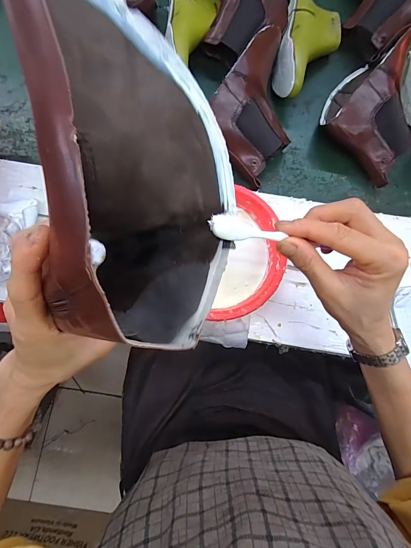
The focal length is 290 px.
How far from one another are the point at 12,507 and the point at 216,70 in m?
1.477

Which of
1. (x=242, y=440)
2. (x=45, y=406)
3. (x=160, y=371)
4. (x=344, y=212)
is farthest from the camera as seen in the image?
(x=45, y=406)

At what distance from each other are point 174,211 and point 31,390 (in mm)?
191

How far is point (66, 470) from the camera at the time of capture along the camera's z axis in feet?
3.586

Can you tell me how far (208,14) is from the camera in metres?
0.549

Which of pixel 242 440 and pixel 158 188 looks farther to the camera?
pixel 242 440

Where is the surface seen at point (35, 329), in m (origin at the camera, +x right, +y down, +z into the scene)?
(-0.118, 0.038, 0.198)

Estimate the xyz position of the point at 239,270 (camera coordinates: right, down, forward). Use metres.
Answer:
(0.049, -0.006, 0.422)

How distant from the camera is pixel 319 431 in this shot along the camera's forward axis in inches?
17.62

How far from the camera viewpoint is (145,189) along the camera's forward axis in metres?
0.203

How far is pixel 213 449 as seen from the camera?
29.0 cm

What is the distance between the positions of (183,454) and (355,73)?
734mm

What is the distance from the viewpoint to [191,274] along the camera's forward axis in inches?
8.94

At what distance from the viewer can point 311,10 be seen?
21.73 inches

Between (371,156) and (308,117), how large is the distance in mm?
146

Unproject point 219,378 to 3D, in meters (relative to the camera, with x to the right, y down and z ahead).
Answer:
(0.022, 0.174, 0.489)

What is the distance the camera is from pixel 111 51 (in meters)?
0.164

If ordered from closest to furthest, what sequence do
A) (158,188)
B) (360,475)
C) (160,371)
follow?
(158,188) < (160,371) < (360,475)

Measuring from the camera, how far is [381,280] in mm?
230

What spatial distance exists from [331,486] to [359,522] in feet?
0.122

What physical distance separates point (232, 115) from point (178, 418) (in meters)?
0.482

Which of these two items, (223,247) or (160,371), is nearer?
(223,247)

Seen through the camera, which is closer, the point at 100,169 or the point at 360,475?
the point at 100,169
